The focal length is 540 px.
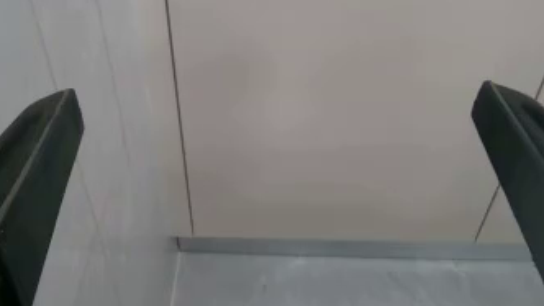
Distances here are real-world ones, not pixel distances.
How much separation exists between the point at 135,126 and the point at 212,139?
132 millimetres

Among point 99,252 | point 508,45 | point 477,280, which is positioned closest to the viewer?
point 99,252

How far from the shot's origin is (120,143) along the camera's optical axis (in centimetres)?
54.4

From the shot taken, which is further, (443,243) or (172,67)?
(443,243)

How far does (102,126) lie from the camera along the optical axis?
1.581 feet

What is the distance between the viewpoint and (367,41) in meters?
0.612

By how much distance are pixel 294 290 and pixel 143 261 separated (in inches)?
11.19

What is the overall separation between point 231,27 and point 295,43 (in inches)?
2.98

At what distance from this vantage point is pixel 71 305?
409 mm

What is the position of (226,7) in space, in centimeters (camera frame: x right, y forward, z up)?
(-5.0, 57.9, 16.0)

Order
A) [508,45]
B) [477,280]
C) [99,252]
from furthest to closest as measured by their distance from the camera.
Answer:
[477,280] → [508,45] → [99,252]

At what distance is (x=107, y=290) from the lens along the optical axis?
19.97 inches

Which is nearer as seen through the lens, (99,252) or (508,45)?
(99,252)

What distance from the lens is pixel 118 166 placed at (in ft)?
1.763

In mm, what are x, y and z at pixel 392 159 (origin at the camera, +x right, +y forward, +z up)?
(163, 742, -8)

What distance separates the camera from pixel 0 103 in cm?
30.2

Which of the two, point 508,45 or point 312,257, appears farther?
point 312,257

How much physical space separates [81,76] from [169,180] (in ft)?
1.140

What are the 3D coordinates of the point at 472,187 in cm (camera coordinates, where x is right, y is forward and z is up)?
(28.6, 78.4, -4.8)

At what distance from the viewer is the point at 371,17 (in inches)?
23.27

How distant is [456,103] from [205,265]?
17.86 inches

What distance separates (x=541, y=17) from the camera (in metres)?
0.599

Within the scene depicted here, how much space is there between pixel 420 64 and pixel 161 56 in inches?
12.00
